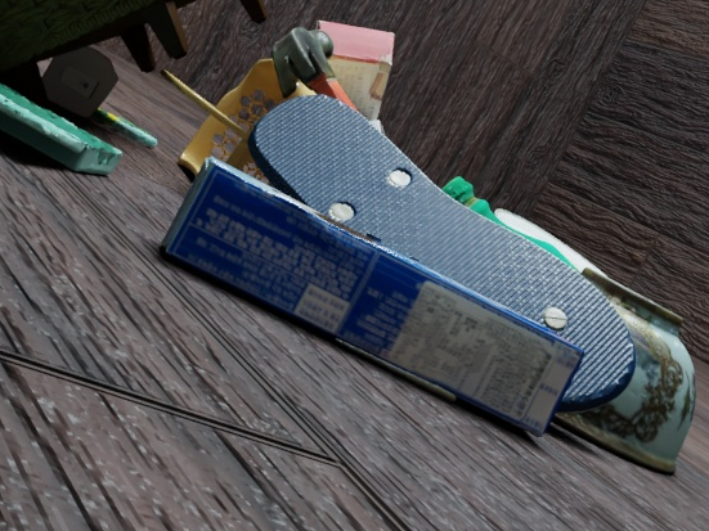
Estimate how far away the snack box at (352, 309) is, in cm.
63.4
